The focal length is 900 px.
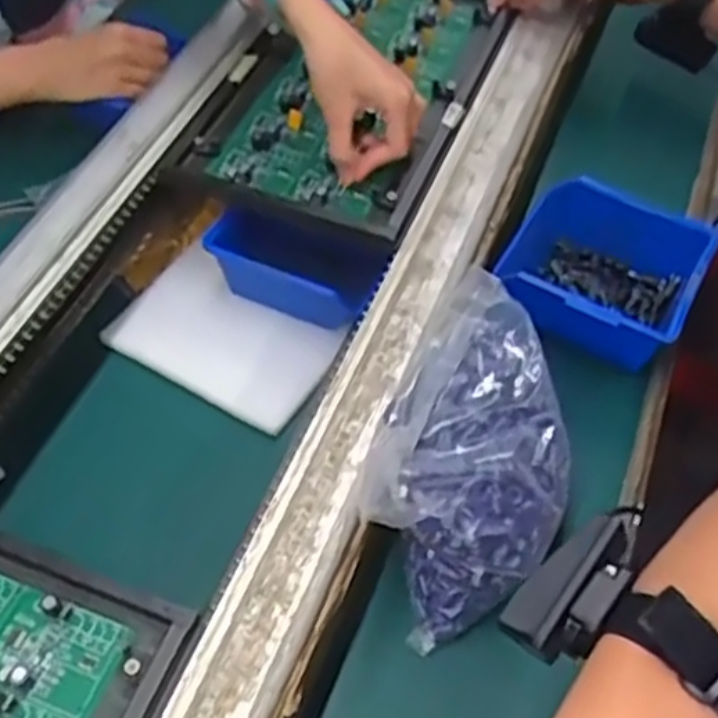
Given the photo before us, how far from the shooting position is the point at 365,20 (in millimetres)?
781

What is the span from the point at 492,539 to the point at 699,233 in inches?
11.03

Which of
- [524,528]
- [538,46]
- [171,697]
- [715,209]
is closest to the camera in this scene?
[171,697]

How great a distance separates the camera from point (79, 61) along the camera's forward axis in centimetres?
75.6

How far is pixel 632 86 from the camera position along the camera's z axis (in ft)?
2.652

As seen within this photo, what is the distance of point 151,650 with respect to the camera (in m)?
0.464

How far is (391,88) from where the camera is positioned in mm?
602

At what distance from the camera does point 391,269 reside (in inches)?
23.84

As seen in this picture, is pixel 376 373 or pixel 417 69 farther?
pixel 417 69

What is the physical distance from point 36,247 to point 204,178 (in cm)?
12.7

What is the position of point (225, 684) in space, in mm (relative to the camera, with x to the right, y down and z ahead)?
(-65, 159, 442)

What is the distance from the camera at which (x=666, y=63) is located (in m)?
0.777

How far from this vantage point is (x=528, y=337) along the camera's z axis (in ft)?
1.717

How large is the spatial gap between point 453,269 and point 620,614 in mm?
273

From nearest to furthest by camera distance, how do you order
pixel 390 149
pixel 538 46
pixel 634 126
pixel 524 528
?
pixel 524 528
pixel 390 149
pixel 538 46
pixel 634 126

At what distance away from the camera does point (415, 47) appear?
0.751 m

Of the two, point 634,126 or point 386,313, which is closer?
point 386,313

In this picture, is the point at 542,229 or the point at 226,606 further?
the point at 542,229

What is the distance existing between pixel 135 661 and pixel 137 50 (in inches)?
20.31

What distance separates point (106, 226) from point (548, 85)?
35.5 centimetres

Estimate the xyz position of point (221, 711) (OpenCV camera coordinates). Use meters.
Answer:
(-0.066, 0.170, 0.435)

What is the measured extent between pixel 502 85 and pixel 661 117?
227mm

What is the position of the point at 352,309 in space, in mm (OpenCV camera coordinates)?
(-4, -36, 650)
